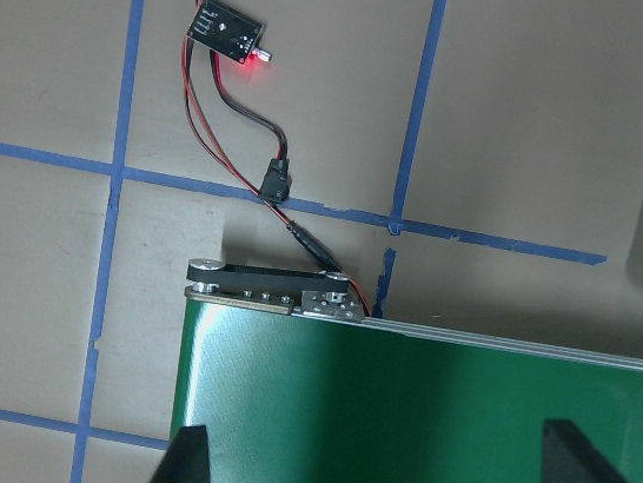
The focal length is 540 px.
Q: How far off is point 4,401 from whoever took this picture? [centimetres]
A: About 50.4 centimetres.
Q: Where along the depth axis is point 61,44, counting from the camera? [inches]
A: The depth is 17.8 inches.
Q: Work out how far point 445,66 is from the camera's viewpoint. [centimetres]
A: About 44.9 centimetres.
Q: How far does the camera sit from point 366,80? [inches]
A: It's 17.8 inches away.
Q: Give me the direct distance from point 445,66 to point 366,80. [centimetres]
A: Around 6.6 centimetres.
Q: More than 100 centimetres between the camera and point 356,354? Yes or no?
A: No.
